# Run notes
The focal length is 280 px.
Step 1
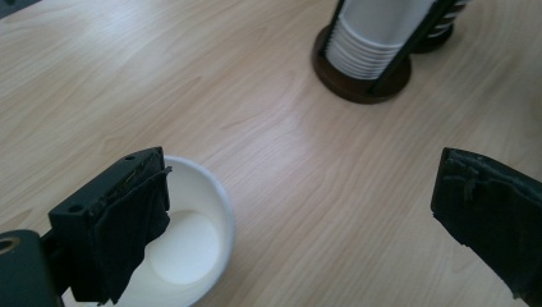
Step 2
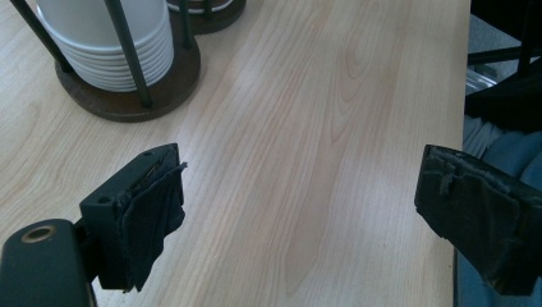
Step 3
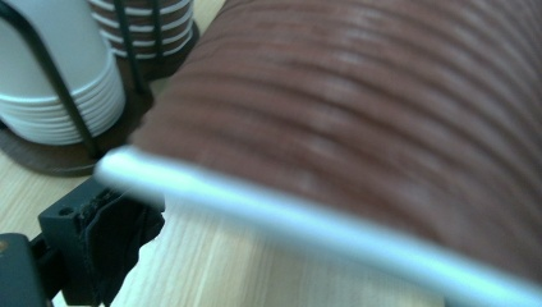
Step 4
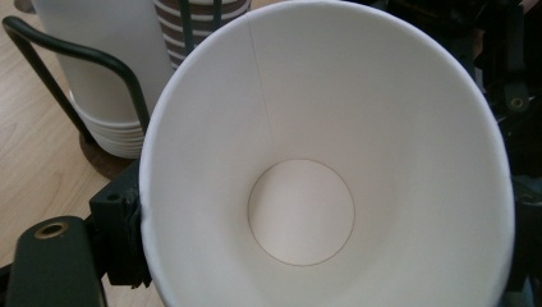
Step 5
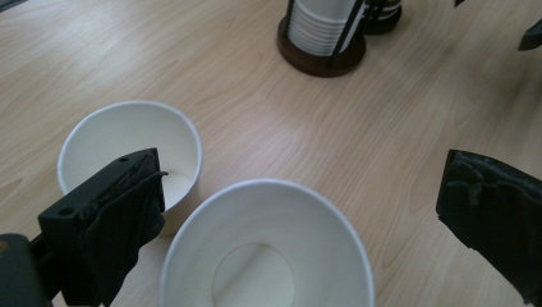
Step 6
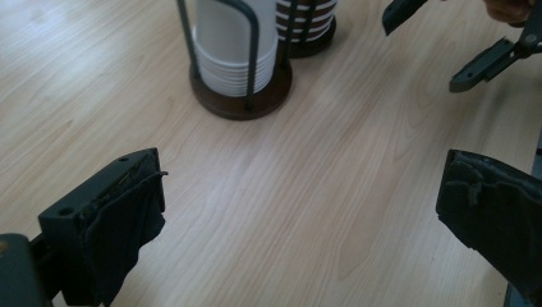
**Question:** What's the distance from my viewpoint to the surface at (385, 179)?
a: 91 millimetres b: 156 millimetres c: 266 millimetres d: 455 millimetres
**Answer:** c: 266 millimetres

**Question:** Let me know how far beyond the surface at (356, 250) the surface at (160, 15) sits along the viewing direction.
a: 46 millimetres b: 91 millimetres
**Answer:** b: 91 millimetres

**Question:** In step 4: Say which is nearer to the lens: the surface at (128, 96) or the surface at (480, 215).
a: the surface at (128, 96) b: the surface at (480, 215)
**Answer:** b: the surface at (480, 215)

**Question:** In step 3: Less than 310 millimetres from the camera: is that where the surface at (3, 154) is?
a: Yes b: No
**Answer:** a: Yes

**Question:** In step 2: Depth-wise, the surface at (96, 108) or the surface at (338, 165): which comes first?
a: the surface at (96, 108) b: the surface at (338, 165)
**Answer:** a: the surface at (96, 108)

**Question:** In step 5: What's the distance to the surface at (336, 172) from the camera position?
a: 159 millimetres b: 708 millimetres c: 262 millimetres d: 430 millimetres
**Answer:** c: 262 millimetres

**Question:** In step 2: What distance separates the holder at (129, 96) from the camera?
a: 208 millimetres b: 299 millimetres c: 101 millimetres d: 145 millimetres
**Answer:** a: 208 millimetres

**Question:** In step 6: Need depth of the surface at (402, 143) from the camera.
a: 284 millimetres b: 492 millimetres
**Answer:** a: 284 millimetres

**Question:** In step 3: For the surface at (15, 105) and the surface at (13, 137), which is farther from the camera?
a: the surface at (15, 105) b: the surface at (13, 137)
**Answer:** b: the surface at (13, 137)

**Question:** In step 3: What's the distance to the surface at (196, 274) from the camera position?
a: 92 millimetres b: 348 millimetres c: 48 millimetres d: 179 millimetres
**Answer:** d: 179 millimetres

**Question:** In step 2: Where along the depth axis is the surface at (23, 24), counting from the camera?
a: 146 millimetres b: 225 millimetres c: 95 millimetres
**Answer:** b: 225 millimetres

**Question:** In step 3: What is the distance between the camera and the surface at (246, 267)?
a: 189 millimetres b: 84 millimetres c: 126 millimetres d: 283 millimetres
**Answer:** a: 189 millimetres

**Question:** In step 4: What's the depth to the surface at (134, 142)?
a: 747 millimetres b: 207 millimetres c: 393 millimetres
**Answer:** b: 207 millimetres

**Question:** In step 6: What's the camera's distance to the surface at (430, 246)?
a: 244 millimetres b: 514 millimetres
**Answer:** a: 244 millimetres

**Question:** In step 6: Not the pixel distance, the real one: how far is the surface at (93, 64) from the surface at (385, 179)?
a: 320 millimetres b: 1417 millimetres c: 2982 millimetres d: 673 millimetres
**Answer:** a: 320 millimetres

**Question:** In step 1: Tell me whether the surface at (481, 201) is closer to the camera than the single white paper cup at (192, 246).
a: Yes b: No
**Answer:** a: Yes

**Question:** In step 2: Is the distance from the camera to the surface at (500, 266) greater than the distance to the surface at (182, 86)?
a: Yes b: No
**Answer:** b: No

